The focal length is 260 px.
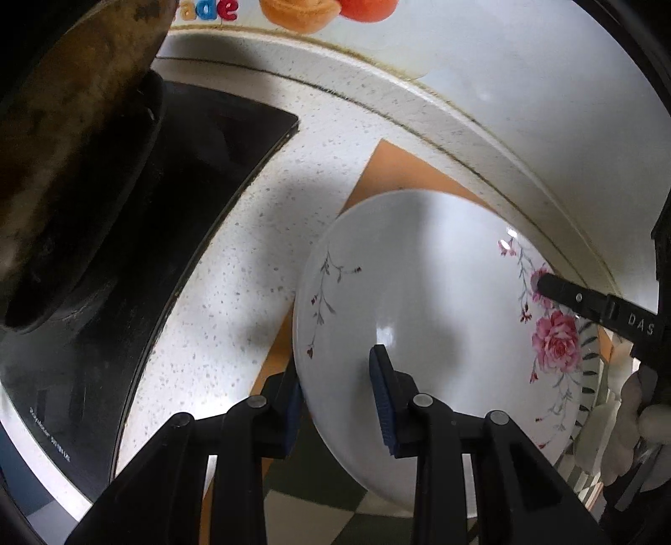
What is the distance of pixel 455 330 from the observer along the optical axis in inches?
6.54

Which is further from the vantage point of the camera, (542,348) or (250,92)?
(250,92)

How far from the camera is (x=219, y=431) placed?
6.5 centimetres

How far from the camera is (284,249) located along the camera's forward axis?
0.17m

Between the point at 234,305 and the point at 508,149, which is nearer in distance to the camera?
the point at 234,305

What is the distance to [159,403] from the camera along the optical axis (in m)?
0.13

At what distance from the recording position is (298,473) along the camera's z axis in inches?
5.44

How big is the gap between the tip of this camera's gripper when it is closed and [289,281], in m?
0.06

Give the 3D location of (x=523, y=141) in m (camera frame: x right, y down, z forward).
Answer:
(0.214, -0.167, 0.205)

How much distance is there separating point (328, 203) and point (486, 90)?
0.22 meters

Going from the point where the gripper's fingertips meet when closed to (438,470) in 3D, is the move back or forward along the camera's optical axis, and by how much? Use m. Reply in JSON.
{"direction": "back", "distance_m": 0.084}

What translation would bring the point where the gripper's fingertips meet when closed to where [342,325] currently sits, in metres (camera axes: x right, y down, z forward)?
(0.002, -0.015, 0.001)

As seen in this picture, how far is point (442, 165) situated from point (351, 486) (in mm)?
282

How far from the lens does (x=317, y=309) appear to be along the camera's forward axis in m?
0.12

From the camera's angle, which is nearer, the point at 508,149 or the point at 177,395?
the point at 177,395

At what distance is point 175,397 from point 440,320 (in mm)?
186

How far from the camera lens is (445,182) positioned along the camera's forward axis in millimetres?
210

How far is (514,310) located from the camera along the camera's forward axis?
0.17m

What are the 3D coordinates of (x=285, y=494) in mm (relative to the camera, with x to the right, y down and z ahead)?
(-37, 144, 133)

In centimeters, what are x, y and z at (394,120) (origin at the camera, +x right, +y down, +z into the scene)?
(5.4, -16.3, 21.2)

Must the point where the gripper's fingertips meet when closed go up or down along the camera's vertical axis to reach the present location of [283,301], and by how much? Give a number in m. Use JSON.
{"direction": "up", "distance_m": 0.025}

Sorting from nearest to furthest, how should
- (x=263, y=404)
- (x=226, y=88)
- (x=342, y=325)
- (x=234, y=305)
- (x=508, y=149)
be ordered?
(x=263, y=404) → (x=342, y=325) → (x=234, y=305) → (x=226, y=88) → (x=508, y=149)

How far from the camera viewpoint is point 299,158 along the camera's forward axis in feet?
0.59

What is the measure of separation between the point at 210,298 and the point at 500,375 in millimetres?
210

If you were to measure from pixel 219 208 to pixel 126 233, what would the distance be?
0.07 m

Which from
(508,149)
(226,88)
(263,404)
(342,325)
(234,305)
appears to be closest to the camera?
(263,404)

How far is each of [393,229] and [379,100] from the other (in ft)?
0.56
